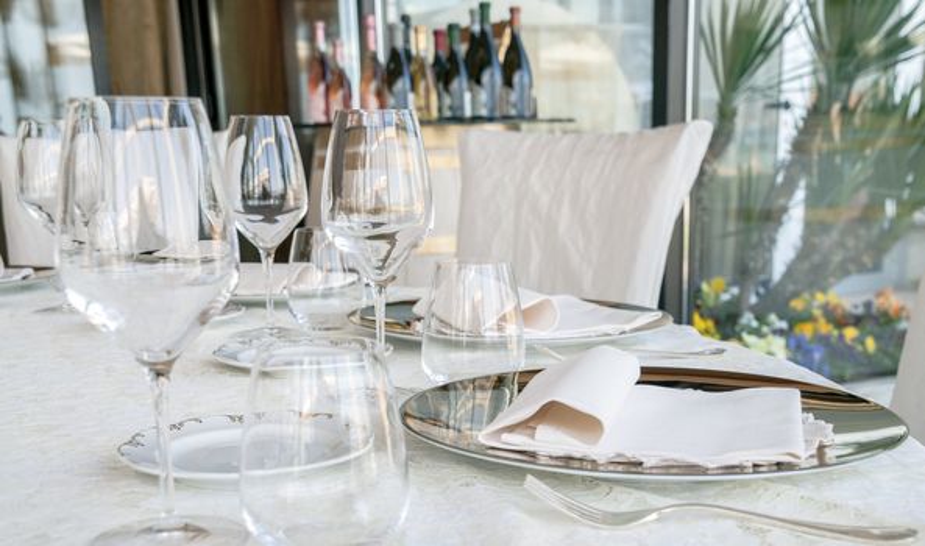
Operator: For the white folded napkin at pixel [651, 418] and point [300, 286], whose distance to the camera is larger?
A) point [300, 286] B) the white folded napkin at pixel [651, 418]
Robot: A) point [300, 286]
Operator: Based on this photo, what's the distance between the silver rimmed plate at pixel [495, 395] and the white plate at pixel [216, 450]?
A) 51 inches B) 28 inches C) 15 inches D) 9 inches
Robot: D) 9 inches
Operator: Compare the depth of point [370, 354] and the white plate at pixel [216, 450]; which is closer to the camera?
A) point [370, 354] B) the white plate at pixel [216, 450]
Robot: A) point [370, 354]
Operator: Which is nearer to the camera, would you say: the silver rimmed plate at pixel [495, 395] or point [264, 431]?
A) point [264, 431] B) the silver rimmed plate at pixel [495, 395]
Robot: A) point [264, 431]
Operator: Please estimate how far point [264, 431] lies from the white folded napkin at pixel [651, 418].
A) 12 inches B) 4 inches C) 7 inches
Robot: A) 12 inches
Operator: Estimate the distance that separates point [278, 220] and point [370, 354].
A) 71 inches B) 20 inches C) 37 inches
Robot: B) 20 inches
